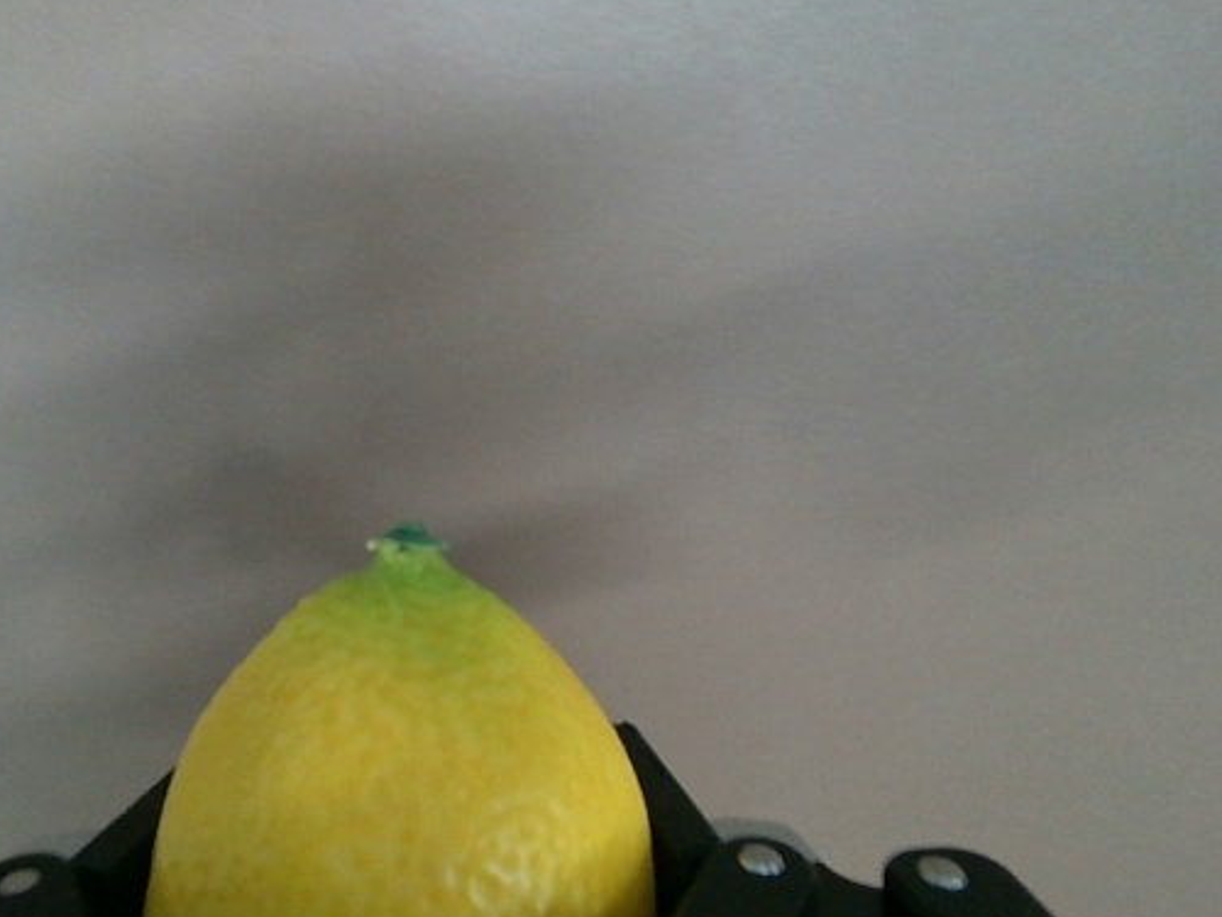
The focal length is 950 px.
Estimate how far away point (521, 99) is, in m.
0.21
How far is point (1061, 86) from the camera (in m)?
0.21
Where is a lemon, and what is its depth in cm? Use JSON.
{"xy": [402, 808], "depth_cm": 10.9}
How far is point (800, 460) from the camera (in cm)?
24.4
